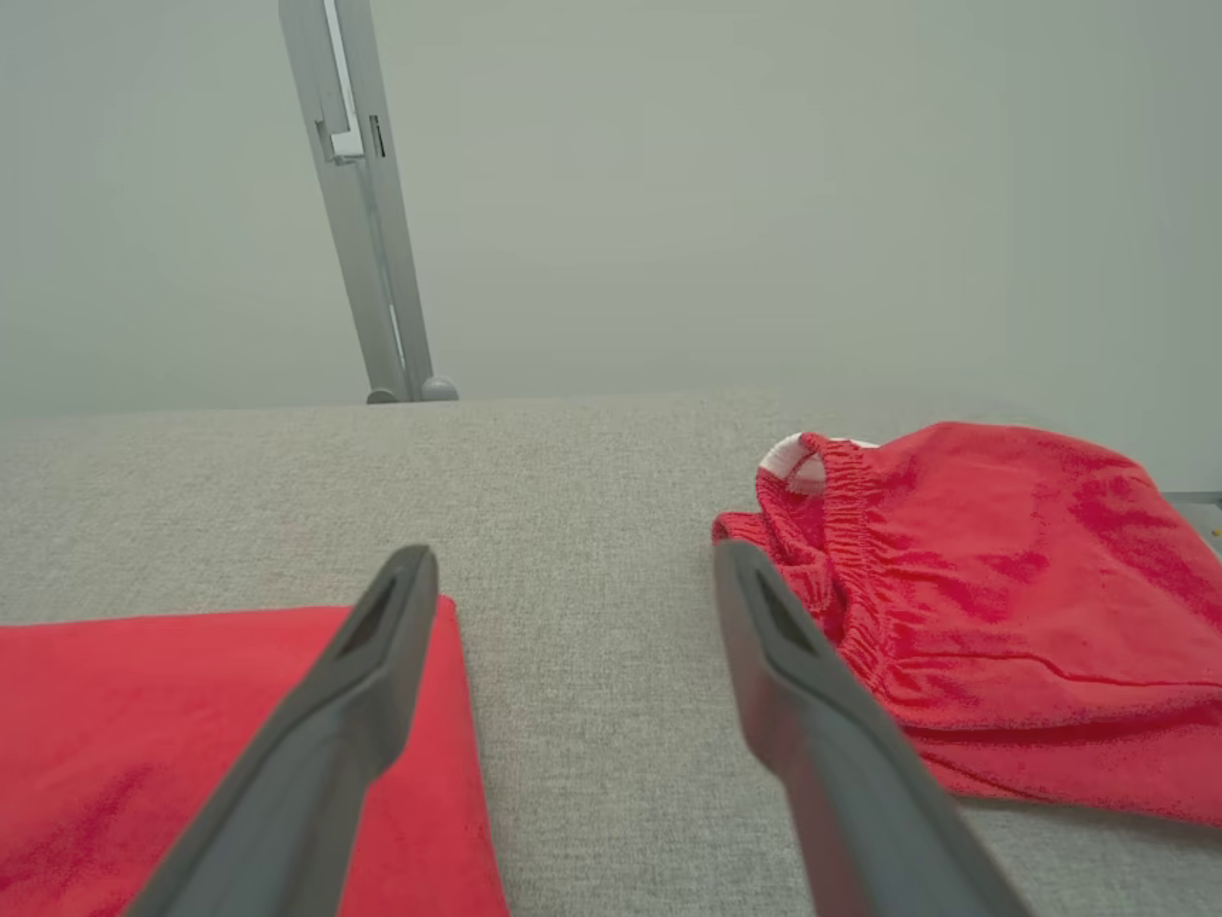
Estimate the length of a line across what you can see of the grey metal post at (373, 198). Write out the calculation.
True span ~ 7.1 cm
Endpoints: (326, 209), (399, 192)
Span in pixels = sqrt((399 - 326)**2 + (209 - 192)**2) = 75 px
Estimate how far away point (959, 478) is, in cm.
29.3
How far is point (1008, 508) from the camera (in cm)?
28.1
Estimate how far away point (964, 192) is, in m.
0.61
